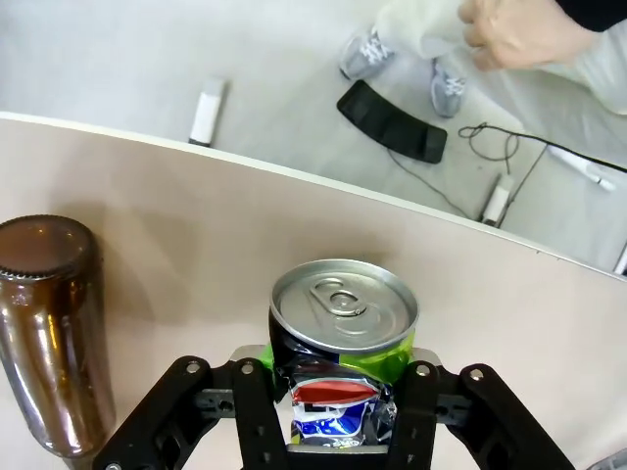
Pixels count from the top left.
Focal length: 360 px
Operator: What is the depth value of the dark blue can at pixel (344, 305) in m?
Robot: 0.118 meters
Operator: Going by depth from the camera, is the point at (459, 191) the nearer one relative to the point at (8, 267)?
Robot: no
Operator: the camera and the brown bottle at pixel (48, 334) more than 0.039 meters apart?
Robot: yes
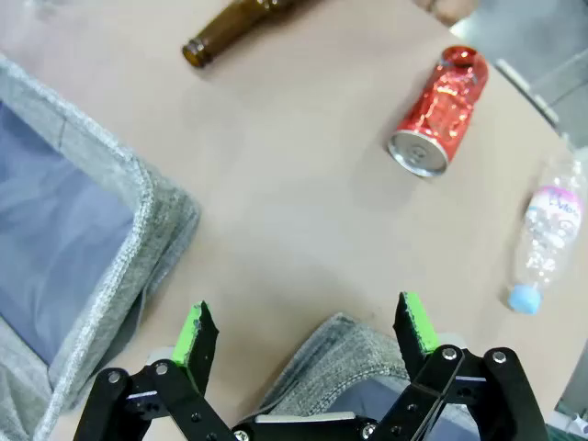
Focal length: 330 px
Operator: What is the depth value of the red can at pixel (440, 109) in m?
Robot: 0.230 meters
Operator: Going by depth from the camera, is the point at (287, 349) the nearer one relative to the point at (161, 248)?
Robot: no
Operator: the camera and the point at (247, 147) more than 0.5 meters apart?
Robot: no
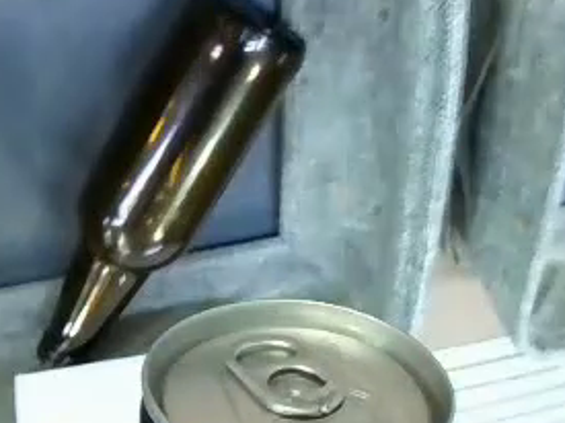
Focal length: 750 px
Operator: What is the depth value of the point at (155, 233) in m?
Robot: 0.319 meters
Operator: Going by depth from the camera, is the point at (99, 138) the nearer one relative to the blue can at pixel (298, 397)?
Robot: no
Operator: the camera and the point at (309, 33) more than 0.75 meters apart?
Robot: no
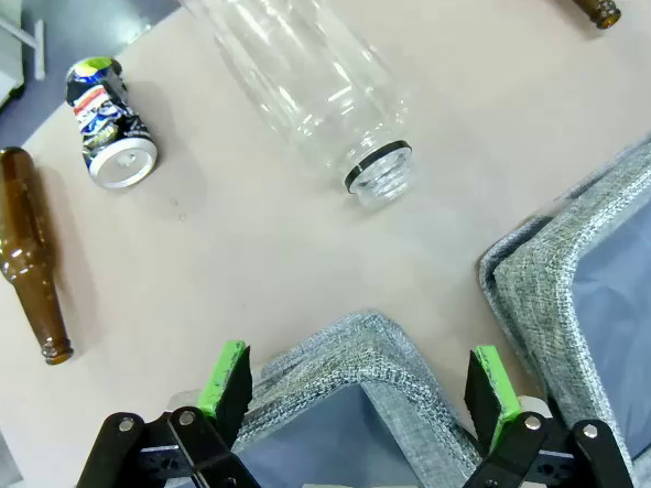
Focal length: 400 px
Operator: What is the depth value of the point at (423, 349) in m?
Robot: 0.234 meters
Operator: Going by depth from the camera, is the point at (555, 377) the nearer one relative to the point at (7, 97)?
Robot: yes
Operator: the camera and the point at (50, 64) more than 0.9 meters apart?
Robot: yes
